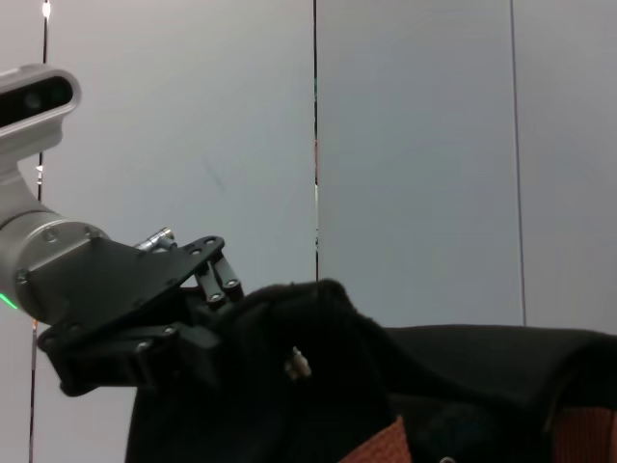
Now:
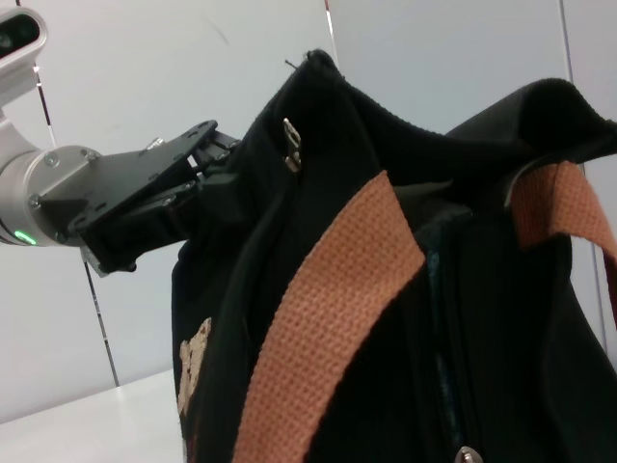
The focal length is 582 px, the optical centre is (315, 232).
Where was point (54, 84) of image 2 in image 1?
[53, 195]
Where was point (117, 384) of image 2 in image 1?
out of view
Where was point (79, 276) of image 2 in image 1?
[20, 382]
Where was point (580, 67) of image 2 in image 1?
[528, 274]
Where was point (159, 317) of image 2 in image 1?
[89, 441]
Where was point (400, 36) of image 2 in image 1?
[376, 214]
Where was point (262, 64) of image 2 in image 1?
[249, 212]
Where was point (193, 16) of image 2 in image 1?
[196, 161]
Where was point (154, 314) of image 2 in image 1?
[85, 437]
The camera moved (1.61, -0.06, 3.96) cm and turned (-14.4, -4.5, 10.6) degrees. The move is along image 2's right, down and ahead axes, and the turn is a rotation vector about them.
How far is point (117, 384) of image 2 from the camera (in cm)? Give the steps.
Match in image 1: out of view, so can't triangulate
Estimated depth ≈ 76.9 cm
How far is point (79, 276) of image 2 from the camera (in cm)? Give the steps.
Match in image 1: (20, 382)
Lens distortion: small
Corrected for the turn = (20, 382) rotated by (14.4, 4.5, -10.6) degrees = (103, 274)
Shift in x = 103 - 79 = 24 px
Pixels from centre = 103 - 315 = -212 px
Depth = (focal length * move right - pixels from centre * move ahead) / shift = (582 * 1.61 - (-212) * 3.96) / 24 = (937.02 - (-839.52)) / 24 = 1776.54 / 24 = 74.0 cm
